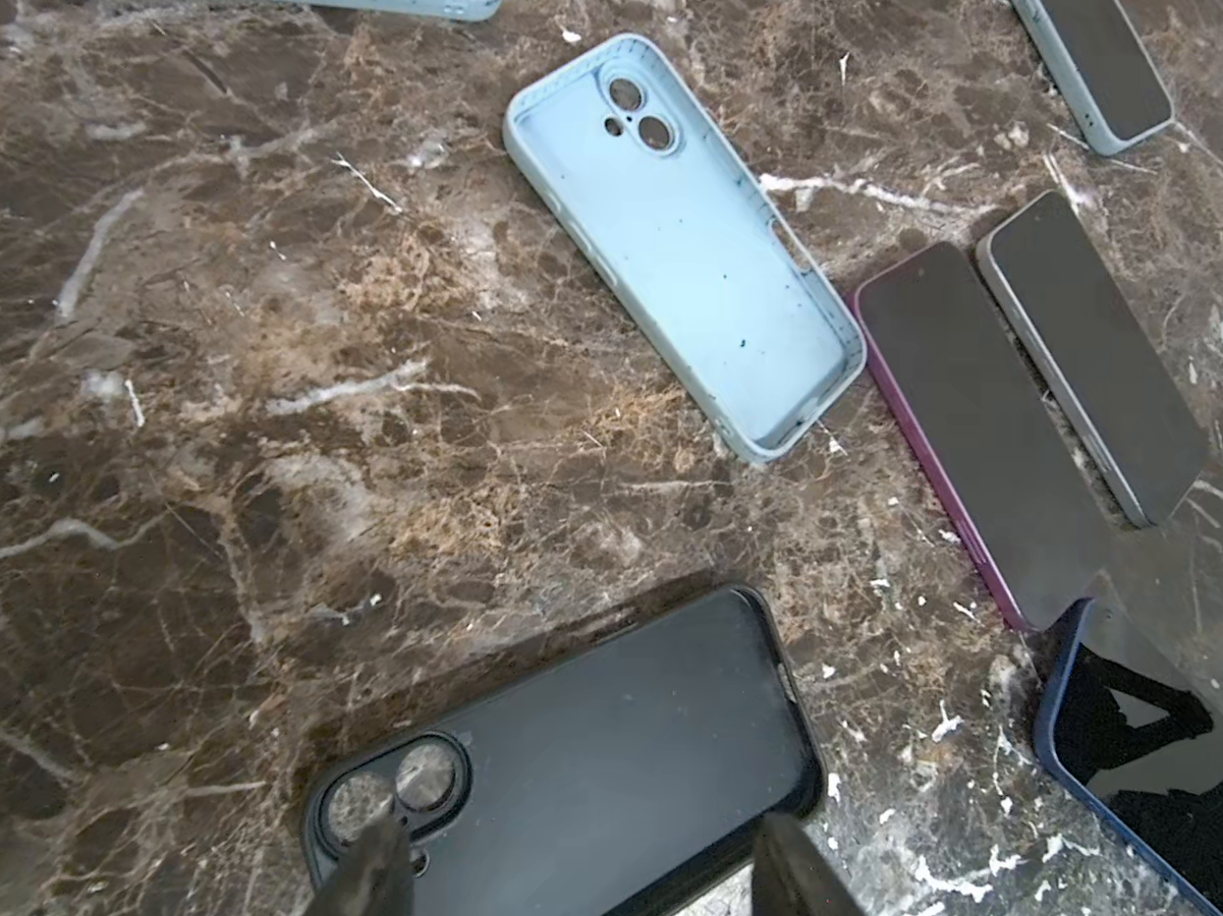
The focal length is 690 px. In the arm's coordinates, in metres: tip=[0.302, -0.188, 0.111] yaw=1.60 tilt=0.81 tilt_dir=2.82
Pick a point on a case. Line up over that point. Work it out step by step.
Case: at (606, 811)
Where the gripper would land: (444, 778)
Gap right in the picture ≈ 0.048 m
Gap up in the picture ≈ -0.010 m
Picture right, in the arm's axes = (cos(yaw), sin(yaw)) = (cos(1.60), sin(1.60)) = (-0.029, 1.000)
Picture up, in the arm's axes = (-sin(yaw), cos(yaw)) = (-1.000, -0.029)
Move = gap right × picture right + gap up × picture up = 0.048 × (-0.029, 1.000) + (-0.010) × (-1.000, -0.029) = (0.009, 0.048) m
Goal = tip + move = (0.302, -0.188) + (0.009, 0.048) = (0.311, -0.140) m
Length of the move = √(0.009² + 0.048²) = 0.049 m
Lined up already (within 0.02 m)? 0.049 ≥ 0.02, so no
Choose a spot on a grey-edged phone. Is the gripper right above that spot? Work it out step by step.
Grey-edged phone: at (1092, 357)
Where the gripper would land: (444, 778)
Gap right in the picture ≈ 0.285 m
Gap up in the picture ≈ 0.155 m
Picture right, in the arm's axes = (cos(yaw), sin(yaw)) = (cos(1.60), sin(1.60)) = (-0.029, 1.000)
Picture up, in the arm's axes = (-sin(yaw), cos(yaw)) = (-1.000, -0.029)
Move = gap right × picture right + gap up × picture up = 0.285 × (-0.029, 1.000) + 0.155 × (-1.000, -0.029) = (-0.163, 0.281) m
Goal = tip + move = (0.302, -0.188) + (-0.163, 0.281) = (0.139, 0.093) m
Length of the move = √((-0.163)² + 0.281²) = 0.325 m
Lined up (within 0.02 m)? 0.325 ≥ 0.02, so no
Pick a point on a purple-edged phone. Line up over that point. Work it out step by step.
Purple-edged phone: at (976, 431)
Where the gripper would land: (444, 778)
Gap right in the picture ≈ 0.206 m
Gap up in the picture ≈ 0.113 m
Picture right, in the arm's axes = (cos(yaw), sin(yaw)) = (cos(1.60), sin(1.60)) = (-0.029, 1.000)
Picture up, in the arm's axes = (-sin(yaw), cos(yaw)) = (-1.000, -0.029)
Move = gap right × picture right + gap up × picture up = 0.206 × (-0.029, 1.000) + 0.113 × (-1.000, -0.029) = (-0.119, 0.203) m
Goal = tip + move = (0.302, -0.188) + (-0.119, 0.203) = (0.183, 0.015) m
Length of the move = √((-0.119)² + 0.203²) = 0.235 m
Lined up already (within 0.02 m)? 0.235 ≥ 0.02, so no
